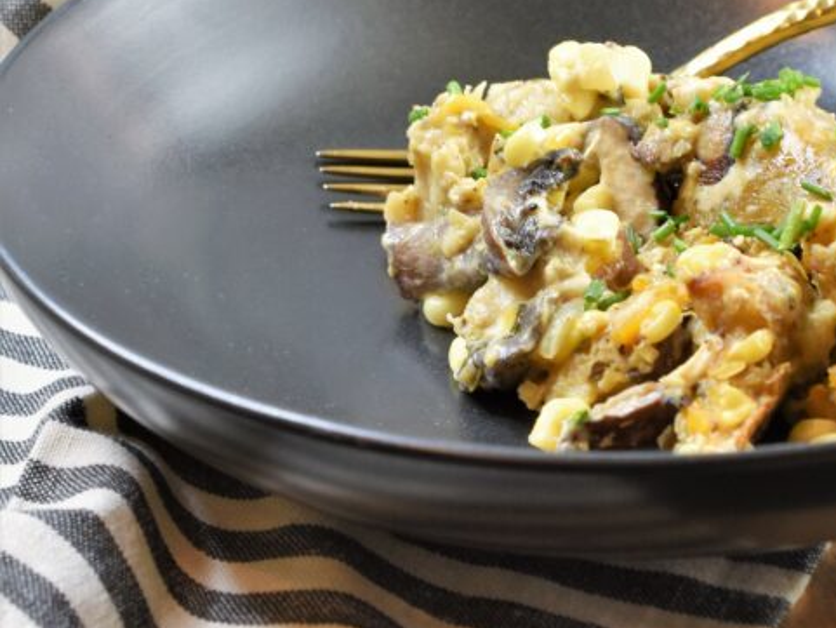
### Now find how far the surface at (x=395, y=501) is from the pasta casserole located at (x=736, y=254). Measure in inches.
3.7

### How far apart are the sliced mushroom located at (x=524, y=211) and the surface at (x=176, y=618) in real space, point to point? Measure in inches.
4.2

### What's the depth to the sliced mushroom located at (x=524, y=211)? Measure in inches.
23.7

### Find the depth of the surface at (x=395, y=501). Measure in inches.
20.2

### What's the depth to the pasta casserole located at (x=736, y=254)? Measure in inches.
22.5

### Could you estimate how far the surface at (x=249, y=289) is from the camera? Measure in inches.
24.6

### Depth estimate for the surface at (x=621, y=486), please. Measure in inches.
19.5

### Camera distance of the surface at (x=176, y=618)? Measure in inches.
22.1

